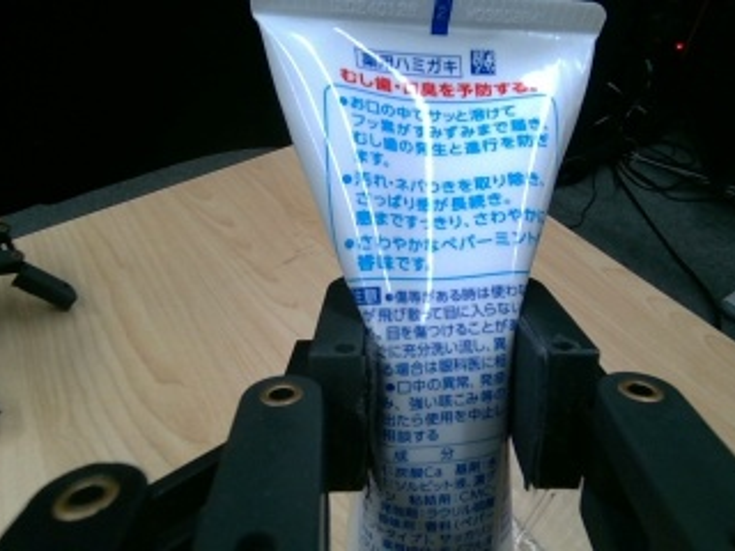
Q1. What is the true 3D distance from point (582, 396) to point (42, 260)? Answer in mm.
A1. Approx. 460 mm.

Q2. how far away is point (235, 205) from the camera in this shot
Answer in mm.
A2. Approx. 468 mm.

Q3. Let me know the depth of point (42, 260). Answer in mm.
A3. Approx. 421 mm.

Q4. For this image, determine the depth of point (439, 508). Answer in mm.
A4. Approx. 84 mm.

